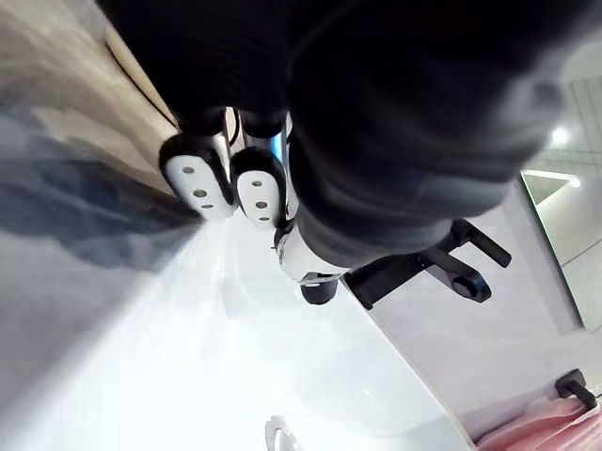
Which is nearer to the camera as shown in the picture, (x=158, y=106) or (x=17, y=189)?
(x=17, y=189)

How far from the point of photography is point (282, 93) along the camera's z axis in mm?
70

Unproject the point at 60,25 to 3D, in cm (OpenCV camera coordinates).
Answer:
(-8.1, -7.0, 9.2)

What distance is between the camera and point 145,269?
106 millimetres

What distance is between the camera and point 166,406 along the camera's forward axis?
4.40 inches

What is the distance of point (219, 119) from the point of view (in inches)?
3.52

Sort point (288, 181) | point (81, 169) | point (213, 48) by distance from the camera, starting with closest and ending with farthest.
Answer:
point (213, 48)
point (81, 169)
point (288, 181)

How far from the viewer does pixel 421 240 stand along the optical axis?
0.065 meters

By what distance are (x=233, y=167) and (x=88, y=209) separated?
4.6cm

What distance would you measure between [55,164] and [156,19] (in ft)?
0.176

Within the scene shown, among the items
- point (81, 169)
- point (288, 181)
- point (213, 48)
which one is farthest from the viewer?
point (288, 181)

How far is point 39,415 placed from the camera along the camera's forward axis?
0.207ft

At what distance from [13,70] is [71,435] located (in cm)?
9.8

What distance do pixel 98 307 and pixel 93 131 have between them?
5.6 centimetres

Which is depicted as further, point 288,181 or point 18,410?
point 288,181

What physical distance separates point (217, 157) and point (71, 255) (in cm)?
5.1

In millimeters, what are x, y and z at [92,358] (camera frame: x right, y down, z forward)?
(-59, 34, 79)

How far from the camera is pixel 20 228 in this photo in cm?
6.8

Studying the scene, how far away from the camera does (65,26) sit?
3.69 inches

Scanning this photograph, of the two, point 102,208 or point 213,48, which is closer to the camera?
point 213,48

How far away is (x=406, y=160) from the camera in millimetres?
49

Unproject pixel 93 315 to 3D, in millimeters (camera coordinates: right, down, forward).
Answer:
(-60, 22, 81)

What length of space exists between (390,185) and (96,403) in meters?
0.096
